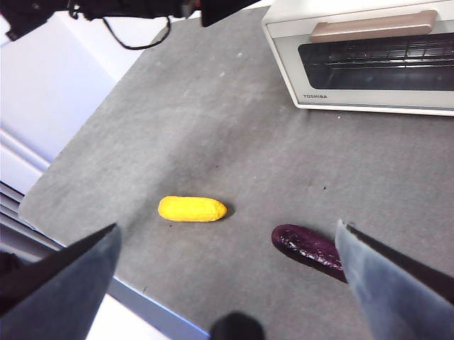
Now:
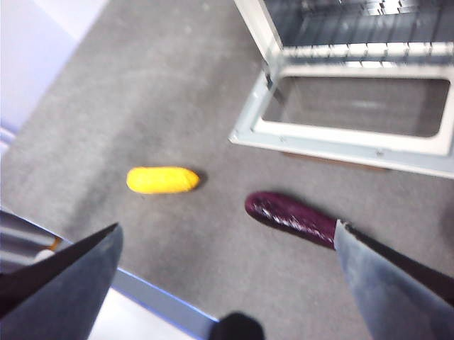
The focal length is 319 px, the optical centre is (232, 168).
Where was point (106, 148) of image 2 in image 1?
[139, 177]
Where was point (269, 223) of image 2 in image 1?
[294, 257]
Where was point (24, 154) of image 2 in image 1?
[60, 178]
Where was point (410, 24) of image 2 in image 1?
[432, 78]
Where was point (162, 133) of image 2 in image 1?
[193, 166]
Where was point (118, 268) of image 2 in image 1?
[141, 293]
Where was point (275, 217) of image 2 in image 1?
[301, 251]
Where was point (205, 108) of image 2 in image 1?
[235, 145]
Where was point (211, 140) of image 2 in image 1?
[239, 175]
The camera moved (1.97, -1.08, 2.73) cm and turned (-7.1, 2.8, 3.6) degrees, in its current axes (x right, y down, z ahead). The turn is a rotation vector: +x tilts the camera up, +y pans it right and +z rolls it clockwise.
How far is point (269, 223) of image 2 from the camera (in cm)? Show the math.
Match in image 1: (294, 257)
Lens distortion: small
Without the rotation = (294, 257) rotated by (7.1, -2.8, -3.6) degrees = (281, 212)
Shift in x = 281 - 269 = 12 px
Pixels from centre = 281 - 232 = 49 px
Depth = (focal length · move right - pixels from centre · move ahead) / shift = (319 · 1.97 - 49 · 2.73) / 12 = (628.43 - 133.77) / 12 = 494.66 / 12 = 41.2 cm
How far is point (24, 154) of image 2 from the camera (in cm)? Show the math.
Match in image 1: (60, 178)
Lens distortion: small
Without the rotation = (60, 178) rotated by (7.1, -2.8, -3.6) degrees = (39, 150)
Shift in x = 39 - 24 = 15 px
Pixels from centre = 39 - 232 = -193 px
Depth = (focal length · move right - pixels from centre · move ahead) / shift = (319 · 1.97 - (-193) · 2.73) / 15 = (628.43 - (-526.89)) / 15 = 1155.32 / 15 = 77.0 cm
